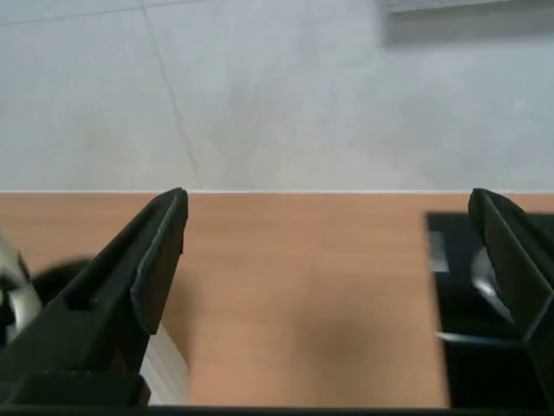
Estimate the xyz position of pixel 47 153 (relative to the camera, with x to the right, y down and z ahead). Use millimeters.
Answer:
(-536, -129, 921)

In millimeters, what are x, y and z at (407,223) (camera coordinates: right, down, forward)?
(256, 30, 717)

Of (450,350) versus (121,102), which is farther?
(121,102)

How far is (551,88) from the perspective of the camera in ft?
1.995

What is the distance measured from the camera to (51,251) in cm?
85.3

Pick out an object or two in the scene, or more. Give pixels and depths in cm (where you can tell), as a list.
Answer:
- stove (462, 303): 54.5 cm
- holder (161, 358)

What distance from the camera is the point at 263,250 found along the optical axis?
2.399 feet

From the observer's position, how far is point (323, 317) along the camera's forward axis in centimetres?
57.6

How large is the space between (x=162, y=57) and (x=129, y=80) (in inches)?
3.58

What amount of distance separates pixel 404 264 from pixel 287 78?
1.300ft

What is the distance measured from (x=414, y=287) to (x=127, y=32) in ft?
2.246

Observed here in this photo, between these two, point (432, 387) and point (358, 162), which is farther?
point (358, 162)

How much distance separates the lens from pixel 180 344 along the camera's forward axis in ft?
1.908

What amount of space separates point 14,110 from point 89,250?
1.183 feet

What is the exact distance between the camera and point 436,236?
0.672 meters

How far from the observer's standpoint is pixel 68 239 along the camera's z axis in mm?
880

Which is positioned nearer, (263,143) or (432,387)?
(432,387)

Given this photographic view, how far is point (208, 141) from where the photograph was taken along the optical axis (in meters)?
0.810
